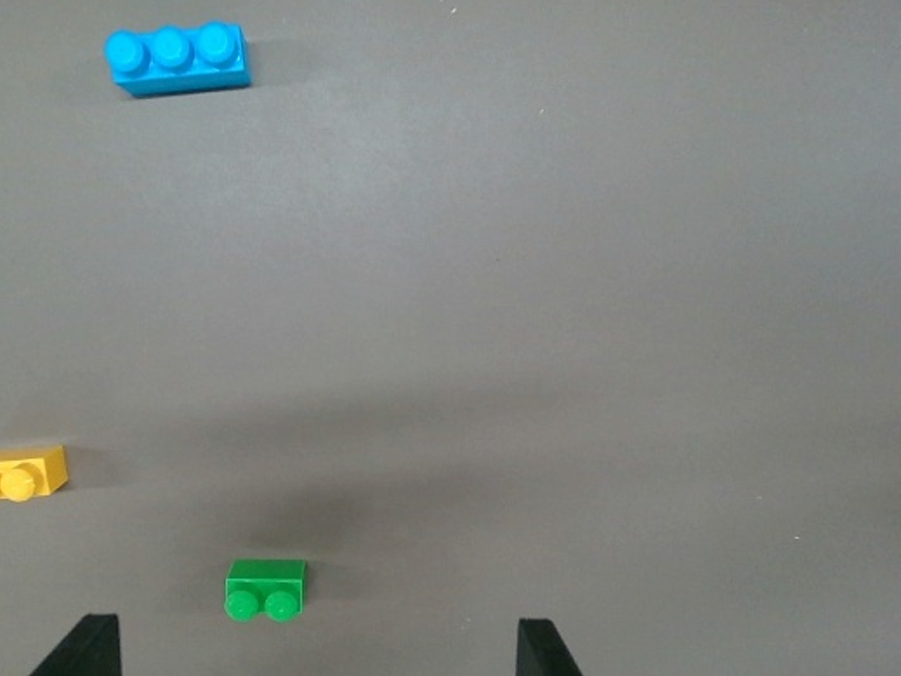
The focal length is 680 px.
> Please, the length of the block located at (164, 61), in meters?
close to 0.095 meters
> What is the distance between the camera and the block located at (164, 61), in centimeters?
Approximately 46.6 centimeters.
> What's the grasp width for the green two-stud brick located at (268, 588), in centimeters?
6.2 centimeters
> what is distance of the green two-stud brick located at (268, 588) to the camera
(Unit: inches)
About 21.4 inches from the camera.
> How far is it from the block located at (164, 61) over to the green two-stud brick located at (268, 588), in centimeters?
I get 40.3 centimeters.
